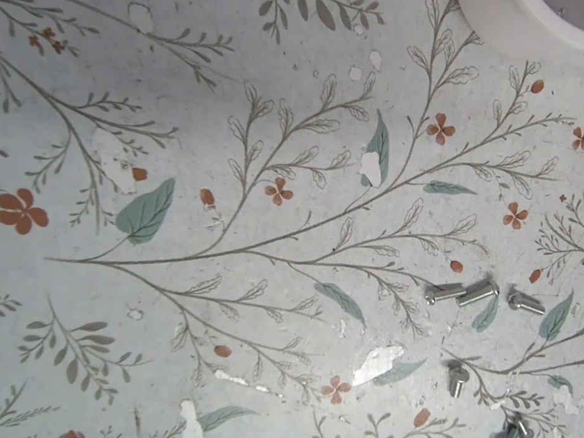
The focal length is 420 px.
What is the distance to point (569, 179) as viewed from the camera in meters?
0.208

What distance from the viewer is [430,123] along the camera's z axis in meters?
0.206

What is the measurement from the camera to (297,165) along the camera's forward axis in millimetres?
208

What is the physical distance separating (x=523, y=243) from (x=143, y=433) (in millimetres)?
215

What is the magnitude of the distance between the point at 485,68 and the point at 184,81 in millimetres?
143

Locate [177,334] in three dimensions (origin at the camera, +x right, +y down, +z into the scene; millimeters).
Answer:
(-52, 52, 216)

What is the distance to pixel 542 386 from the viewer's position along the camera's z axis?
221 mm

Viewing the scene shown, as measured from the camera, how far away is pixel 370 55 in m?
0.203

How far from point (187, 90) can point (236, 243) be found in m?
0.067

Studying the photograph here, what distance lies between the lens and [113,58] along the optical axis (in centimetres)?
20.3

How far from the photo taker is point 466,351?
0.716 ft

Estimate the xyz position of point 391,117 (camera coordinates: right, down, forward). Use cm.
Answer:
(5.0, -4.7, 20.6)

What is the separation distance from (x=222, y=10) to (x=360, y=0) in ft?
0.201

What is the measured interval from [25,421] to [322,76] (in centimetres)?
20.3

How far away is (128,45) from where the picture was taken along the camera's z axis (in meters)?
0.203

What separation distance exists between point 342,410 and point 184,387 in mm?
80

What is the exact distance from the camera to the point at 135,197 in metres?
0.210

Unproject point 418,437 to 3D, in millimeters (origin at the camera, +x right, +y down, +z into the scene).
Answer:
(71, 116, 223)
